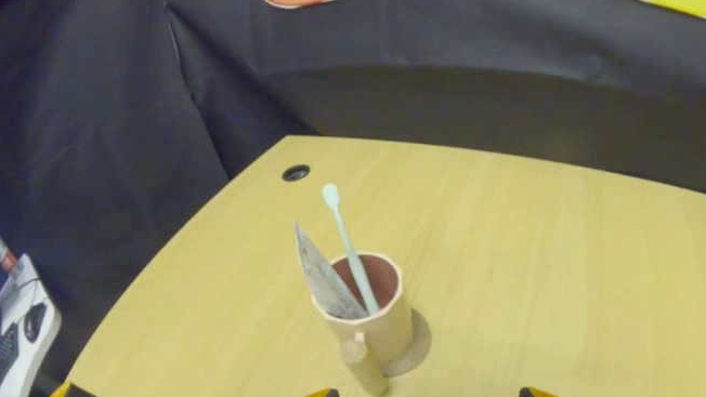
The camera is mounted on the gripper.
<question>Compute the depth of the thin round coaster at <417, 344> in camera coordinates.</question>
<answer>around 32.2 cm</answer>
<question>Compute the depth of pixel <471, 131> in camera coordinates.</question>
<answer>around 60.4 cm</answer>
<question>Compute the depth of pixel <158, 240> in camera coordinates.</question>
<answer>around 90.5 cm</answer>
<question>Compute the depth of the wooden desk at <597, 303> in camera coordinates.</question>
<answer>around 30.5 cm</answer>
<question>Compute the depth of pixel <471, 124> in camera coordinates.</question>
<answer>around 59.6 cm</answer>
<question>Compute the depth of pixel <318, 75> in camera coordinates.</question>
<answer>around 67.0 cm</answer>
